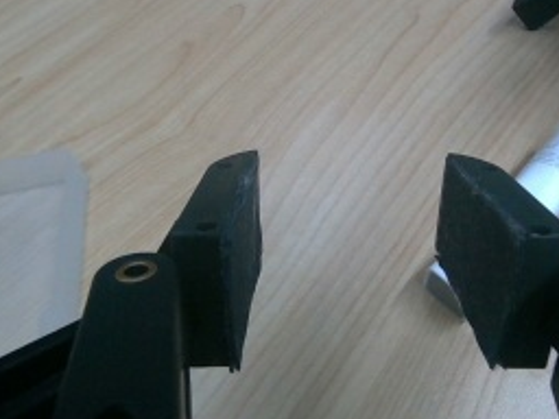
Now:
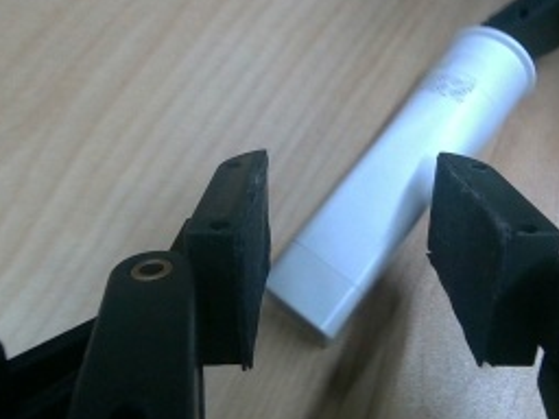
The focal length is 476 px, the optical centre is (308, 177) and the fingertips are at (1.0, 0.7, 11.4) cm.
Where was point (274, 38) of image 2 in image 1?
[424, 117]
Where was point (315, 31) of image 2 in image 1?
[454, 115]
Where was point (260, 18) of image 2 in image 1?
[414, 103]
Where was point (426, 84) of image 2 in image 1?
[537, 157]
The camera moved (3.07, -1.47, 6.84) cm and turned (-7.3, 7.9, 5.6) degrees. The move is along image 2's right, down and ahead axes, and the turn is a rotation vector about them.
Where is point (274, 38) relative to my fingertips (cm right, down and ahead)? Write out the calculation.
Same point in image 1: (424, 117)
Lens distortion: small
With the camera's turn undone = (424, 117) rotated by (7.3, -7.9, -5.6) degrees = (349, 48)
Parallax in x = 349 - 274 = 75 px
Pixels from centre = 349 - 308 = 41 px
Depth = (focal length · move right - pixels from centre · move ahead) / parallax = (476 · 3.07 - 41 · 6.84) / 75 = (1461.32 - 280.44) / 75 = 1180.88 / 75 = 15.7 cm
Right of the camera = (x - centre x) · depth / focal length = (274 - 308) · 15.7 / 476 = -1.1 cm
Down from the camera = (y - centre y) · depth / focal length = (38 - 177) · 15.7 / 476 = -4.6 cm
From the fingertips = (right, down, depth) - fingertips = (-1.1, -4.6, 15.7) - (1.0, 0.7, 11.4) = (-2.1, -5.3, 4.3) cm
Between the fingers? no
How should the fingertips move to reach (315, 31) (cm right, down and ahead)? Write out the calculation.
Same point in image 1: (454, 115)
Lens distortion: small
With the camera's turn undone = (454, 115) rotated by (7.3, -7.9, -5.6) degrees = (378, 44)
Parallax in x = 378 - 315 = 63 px
Pixels from centre = 378 - 308 = 70 px
Depth = (focal length · move right - pixels from centre · move ahead) / parallax = (476 · 3.07 - 70 · 6.84) / 63 = (1461.32 - 478.8) / 63 = 982.52 / 63 = 15.6 cm
Right of the camera = (x - centre x) · depth / focal length = (315 - 308) · 15.6 / 476 = 0.2 cm
Down from the camera = (y - centre y) · depth / focal length = (31 - 177) · 15.6 / 476 = -4.8 cm
From the fingertips = (right, down, depth) - fingertips = (0.2, -4.8, 15.6) - (1.0, 0.7, 11.4) = (-0.8, -5.5, 4.2) cm
Between the fingers? no
